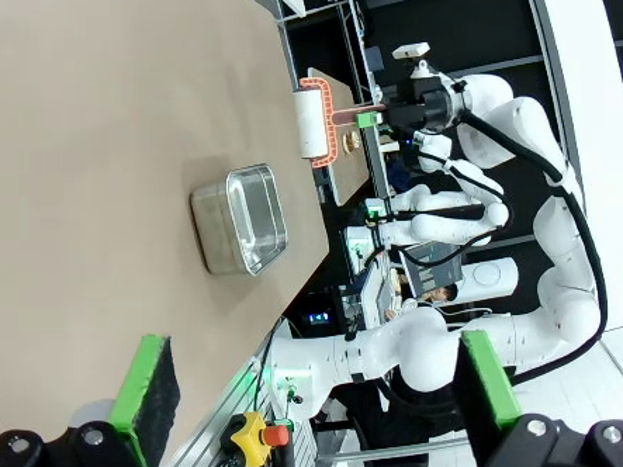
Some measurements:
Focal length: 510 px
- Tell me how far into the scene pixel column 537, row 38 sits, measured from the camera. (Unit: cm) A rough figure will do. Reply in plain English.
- The range from the camera to pixel column 537, row 38 is 359 cm.
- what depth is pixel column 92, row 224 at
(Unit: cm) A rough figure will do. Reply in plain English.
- The distance from the camera to pixel column 92, row 224 is 40 cm.
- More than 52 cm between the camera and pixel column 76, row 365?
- no
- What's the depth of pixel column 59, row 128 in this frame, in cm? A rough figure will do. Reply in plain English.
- The estimated depth of pixel column 59, row 128 from the camera is 38 cm.
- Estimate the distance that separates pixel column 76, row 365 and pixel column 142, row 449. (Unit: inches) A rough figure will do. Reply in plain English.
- Measured point to point, pixel column 76, row 365 and pixel column 142, row 449 are 11 in apart.
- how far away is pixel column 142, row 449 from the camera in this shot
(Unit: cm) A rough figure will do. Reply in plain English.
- Pixel column 142, row 449 lies at roughly 11 cm from the camera.
